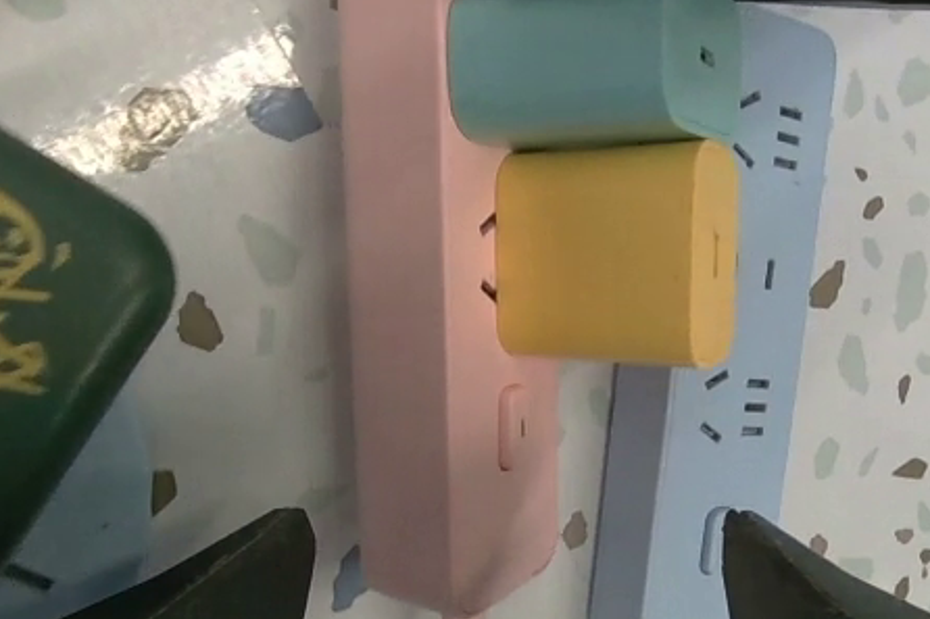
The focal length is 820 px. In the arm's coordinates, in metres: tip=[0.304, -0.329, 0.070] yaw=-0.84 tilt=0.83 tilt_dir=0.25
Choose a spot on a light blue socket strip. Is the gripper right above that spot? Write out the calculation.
Light blue socket strip: pixel (687, 455)
Spot straight below the gripper: (490, 509)
Gap right in the image ≈ 0.063 m
Gap up in the image ≈ 0.001 m
Image right, in the arm's axes = (cos(yaw), sin(yaw)) = (cos(-0.84), sin(-0.84)) = (0.667, -0.745)
Image up, in the arm's axes = (-sin(yaw), cos(yaw)) = (0.745, 0.667)
Move = gap right × image right + gap up × image up = 0.063 × (0.667, -0.745) + 0.001 × (0.745, 0.667) = (0.043, -0.046) m
Target = tip + move = (0.304, -0.329) + (0.043, -0.046) = (0.347, -0.375) m
Length of the move = √(0.043² + (-0.046)²) = 0.063 m
Lined up (within 0.02 m)? 0.063 ≥ 0.02, so no
